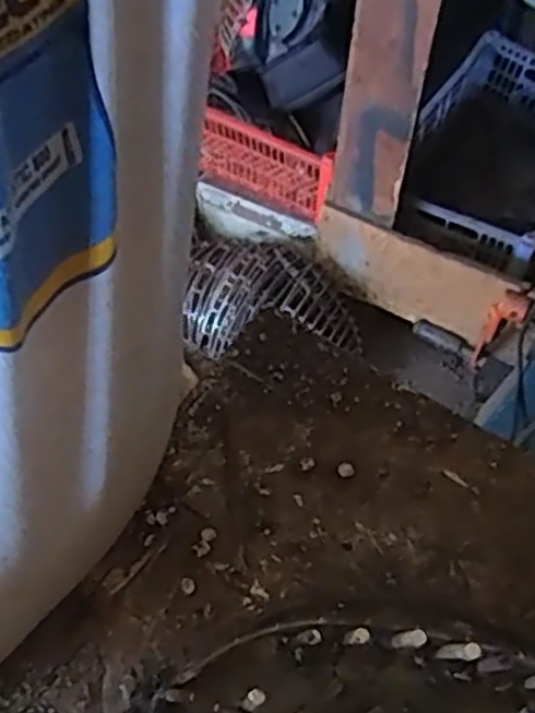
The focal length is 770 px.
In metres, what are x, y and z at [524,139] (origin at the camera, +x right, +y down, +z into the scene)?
(0.513, -0.421, 1.663)

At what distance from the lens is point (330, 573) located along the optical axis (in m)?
0.365

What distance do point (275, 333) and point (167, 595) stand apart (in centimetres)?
15.9

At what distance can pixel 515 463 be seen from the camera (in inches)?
15.72

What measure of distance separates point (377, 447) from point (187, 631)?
13.7 cm

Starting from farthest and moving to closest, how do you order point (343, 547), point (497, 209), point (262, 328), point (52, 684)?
point (497, 209), point (262, 328), point (343, 547), point (52, 684)

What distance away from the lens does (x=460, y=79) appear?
155.7cm

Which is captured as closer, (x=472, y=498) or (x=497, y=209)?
(x=472, y=498)

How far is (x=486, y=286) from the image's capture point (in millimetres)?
1332

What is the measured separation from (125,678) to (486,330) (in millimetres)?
1105

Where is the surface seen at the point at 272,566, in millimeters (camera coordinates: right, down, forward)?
(2, 104, 367)

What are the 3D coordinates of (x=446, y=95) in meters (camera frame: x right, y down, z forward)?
(0.337, -0.482, 1.584)

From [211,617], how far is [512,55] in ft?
5.016

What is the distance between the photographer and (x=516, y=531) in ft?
1.253

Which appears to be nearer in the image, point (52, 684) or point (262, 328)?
point (52, 684)

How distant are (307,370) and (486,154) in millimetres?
1399

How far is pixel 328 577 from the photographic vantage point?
364mm

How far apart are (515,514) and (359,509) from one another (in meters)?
0.079

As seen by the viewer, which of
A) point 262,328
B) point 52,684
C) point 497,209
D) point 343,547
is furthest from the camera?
point 497,209

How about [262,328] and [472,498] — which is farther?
[262,328]

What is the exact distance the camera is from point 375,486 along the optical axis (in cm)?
39.1

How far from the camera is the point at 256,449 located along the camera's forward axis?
402 mm

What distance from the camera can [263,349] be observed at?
0.432 metres
